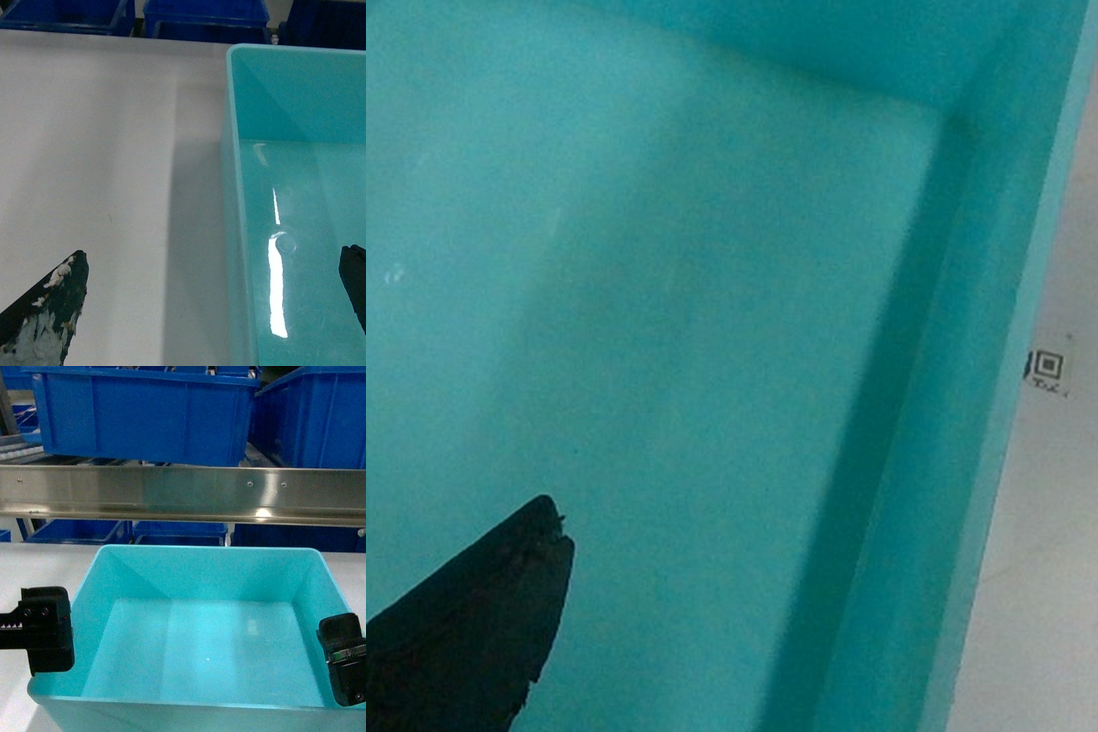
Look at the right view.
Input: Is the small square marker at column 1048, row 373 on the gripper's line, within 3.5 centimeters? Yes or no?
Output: no
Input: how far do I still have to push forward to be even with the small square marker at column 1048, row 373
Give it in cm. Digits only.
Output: 14
